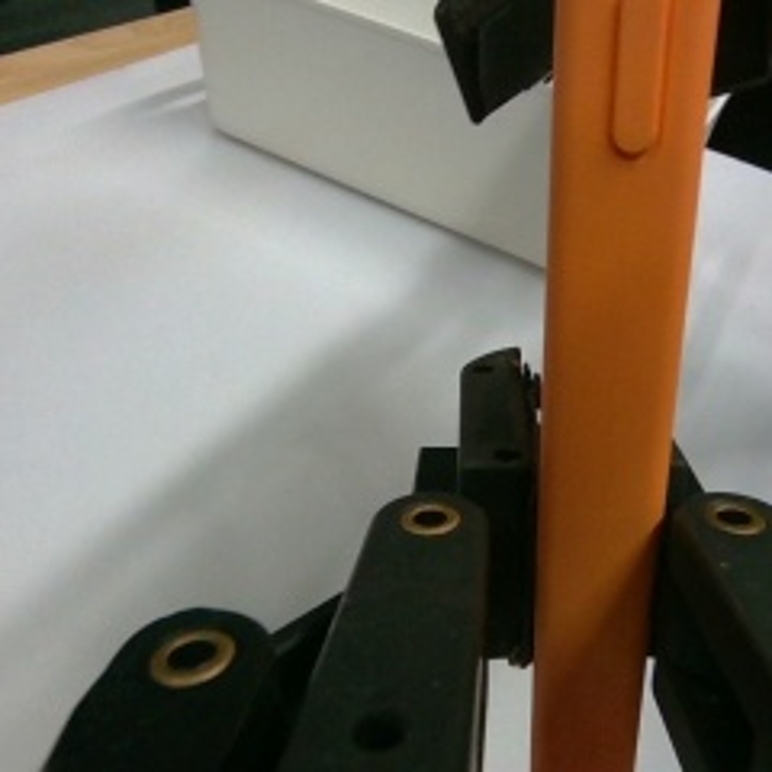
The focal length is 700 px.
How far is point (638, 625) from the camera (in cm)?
8.0
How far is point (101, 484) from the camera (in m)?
0.23
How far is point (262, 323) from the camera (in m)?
0.30
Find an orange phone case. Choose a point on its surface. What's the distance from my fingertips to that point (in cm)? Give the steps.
Where the fingertips would meet: pixel (535, 433), depth ≈ 11.4 cm
Orange phone case: pixel (635, 43), depth ≈ 5.9 cm
Ahead = object depth − fingertip depth = 5.9 − 11.4 = -5.5 cm
Right of the fingertips ≈ 0.4 cm
Down from the fingertips ≈ -3.7 cm
Straight-line distance = √(ahead² + right² + down²) = √((-5.5)² + 0.4² + (-3.7)²) = 6.6 cm
